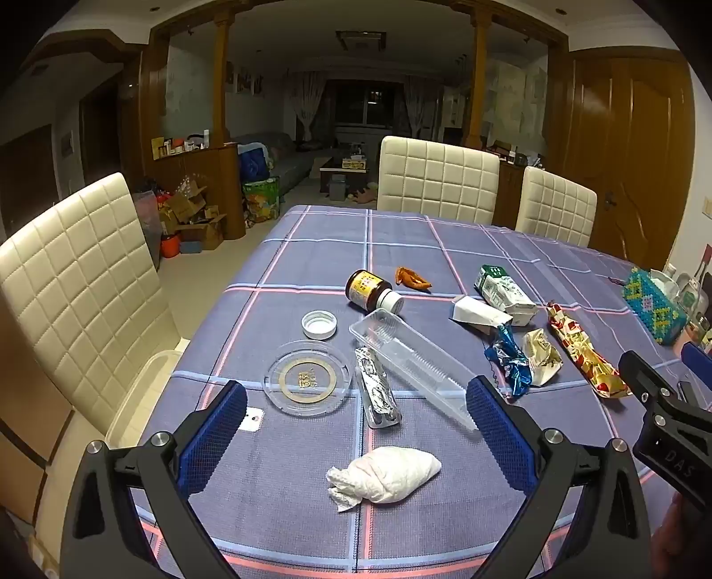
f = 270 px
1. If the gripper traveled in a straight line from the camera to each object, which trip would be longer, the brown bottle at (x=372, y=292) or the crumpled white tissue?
the brown bottle
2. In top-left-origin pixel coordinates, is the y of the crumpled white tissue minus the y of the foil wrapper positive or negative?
positive
